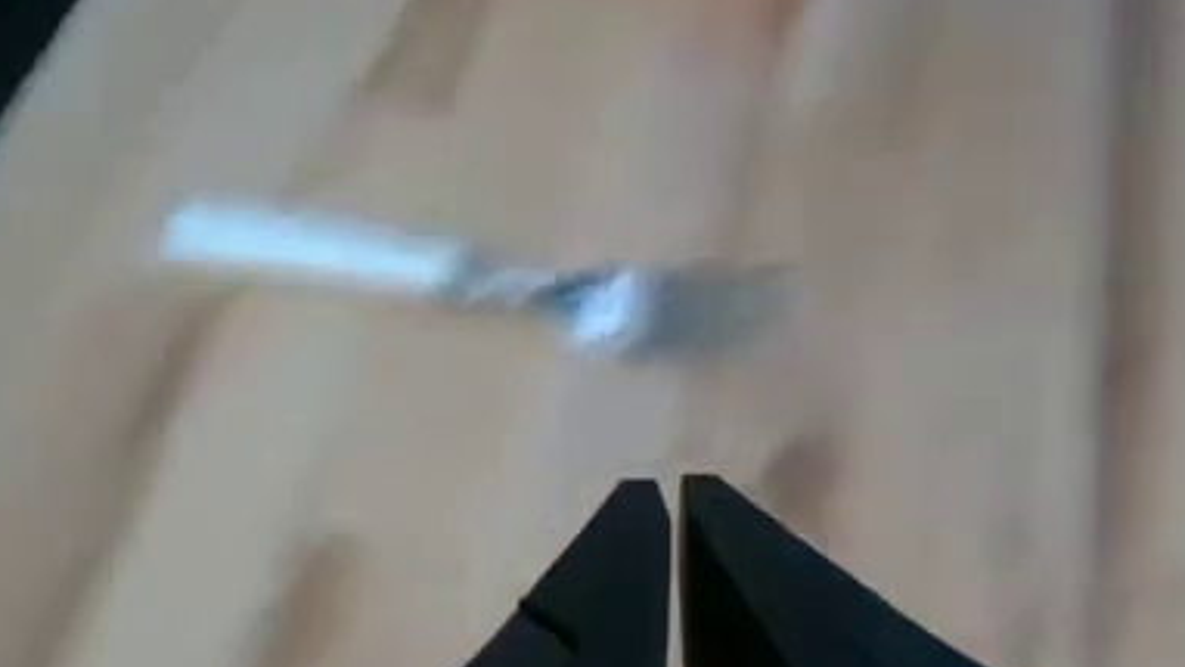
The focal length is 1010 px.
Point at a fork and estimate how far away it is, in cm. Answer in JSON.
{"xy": [466, 277], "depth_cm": 26.7}
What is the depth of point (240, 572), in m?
0.239
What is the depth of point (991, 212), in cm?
27.0
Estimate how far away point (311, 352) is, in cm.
26.4
